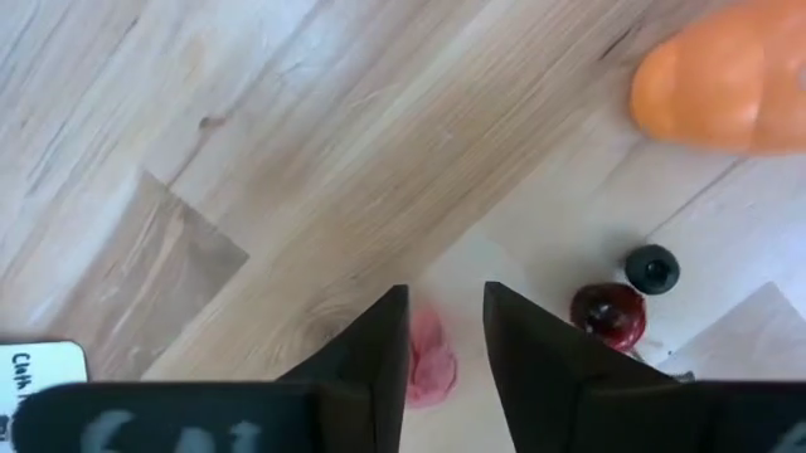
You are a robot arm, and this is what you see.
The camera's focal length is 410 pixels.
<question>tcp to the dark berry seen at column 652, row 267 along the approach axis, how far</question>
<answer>Approximately 2.0 cm.</answer>
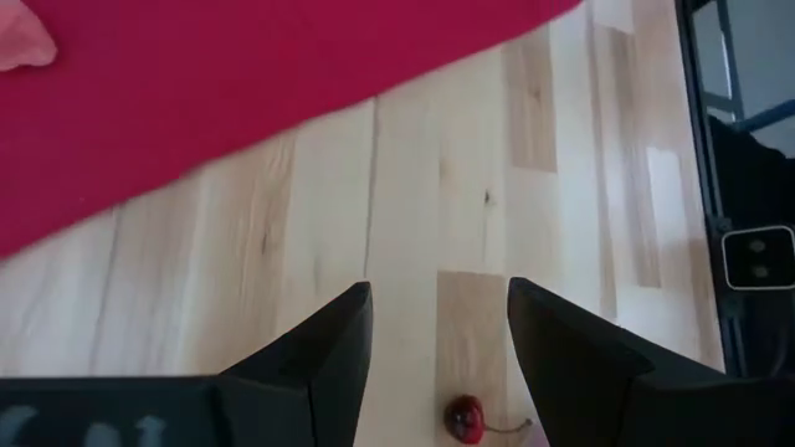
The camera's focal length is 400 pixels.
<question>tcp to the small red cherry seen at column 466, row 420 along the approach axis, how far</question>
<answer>Approximately 6.9 cm.</answer>
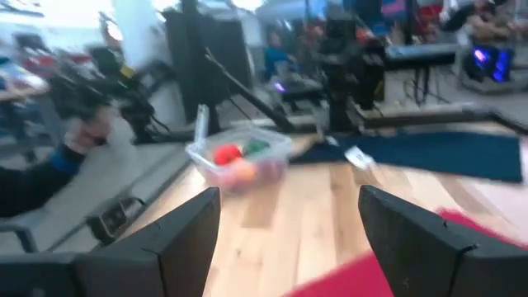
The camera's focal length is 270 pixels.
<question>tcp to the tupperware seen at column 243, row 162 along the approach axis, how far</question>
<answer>Approximately 30.8 cm.</answer>
